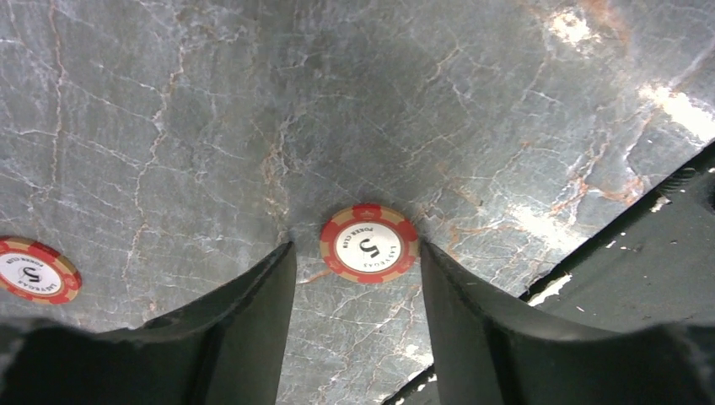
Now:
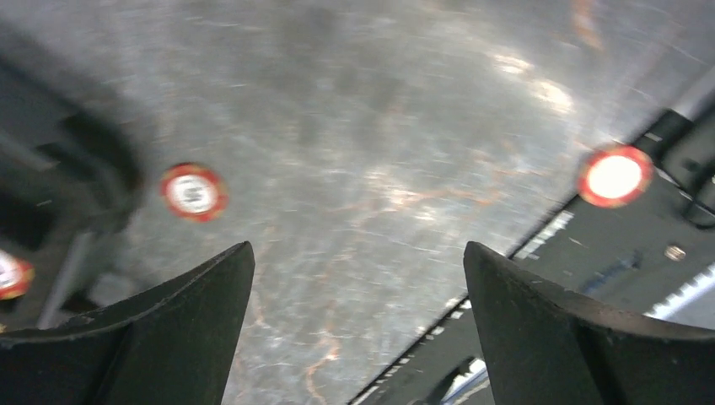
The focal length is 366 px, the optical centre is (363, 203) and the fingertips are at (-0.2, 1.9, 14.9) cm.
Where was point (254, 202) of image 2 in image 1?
[120, 278]
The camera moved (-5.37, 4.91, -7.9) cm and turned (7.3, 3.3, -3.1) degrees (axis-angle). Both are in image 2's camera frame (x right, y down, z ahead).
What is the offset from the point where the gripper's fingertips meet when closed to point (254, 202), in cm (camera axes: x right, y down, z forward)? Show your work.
Match in image 1: (120, 278)
Lens distortion: small
Corrected for the turn = (120, 278) rotated by (-7.3, -3.3, 3.1) degrees = (74, 317)
Parallax in x = 74 - 254 = -180 px
Pixels from centre = 74 - 363 = -289 px
Depth = (focal length * move right - pixels from centre * move ahead) / parallax = (366 * (-5.37) - (-289) * (-7.9)) / (-180) = (-1965.42 - 2283.1) / (-180) = -4248.52 / (-180) = 23.6 cm
Right of the camera = (x - centre x) * depth / focal length = (254 - 363) * 23.6 / 366 = -7.0 cm
Down from the camera = (y - centre y) * depth / focal length = (202 - 203) * 23.6 / 366 = -0.1 cm
From the fingertips = (right, down, depth) - fingertips = (-7.0, -0.1, 23.6) - (-0.2, 1.9, 14.9) = (-6.8, -2.0, 8.7) cm
If I closed now, would that point be between the fingertips? no
